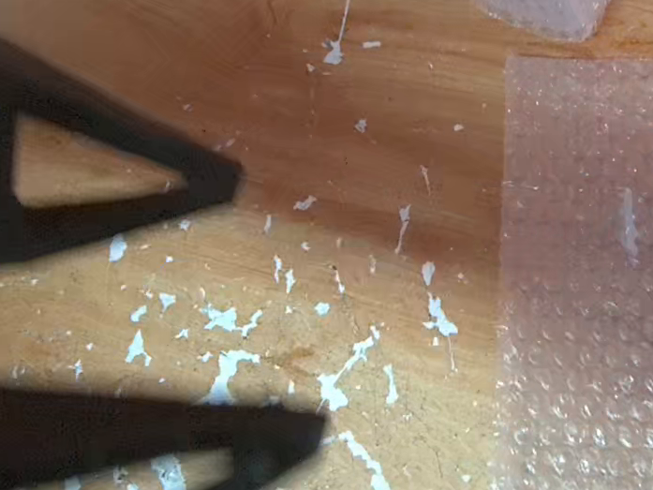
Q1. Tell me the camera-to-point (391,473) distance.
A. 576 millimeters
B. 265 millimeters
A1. B

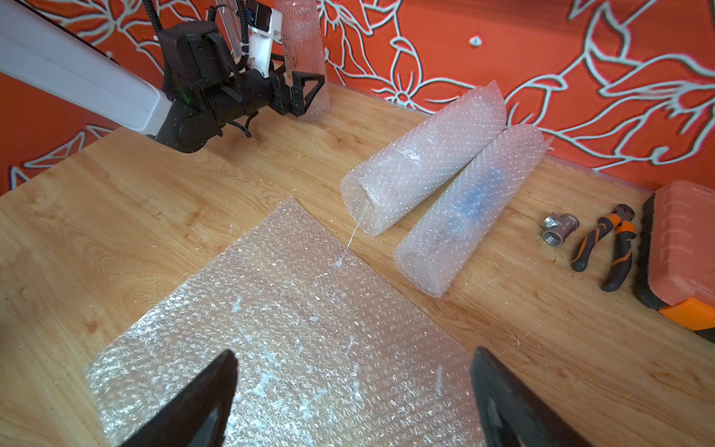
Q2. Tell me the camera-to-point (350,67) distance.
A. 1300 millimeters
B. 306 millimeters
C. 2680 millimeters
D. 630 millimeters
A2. D

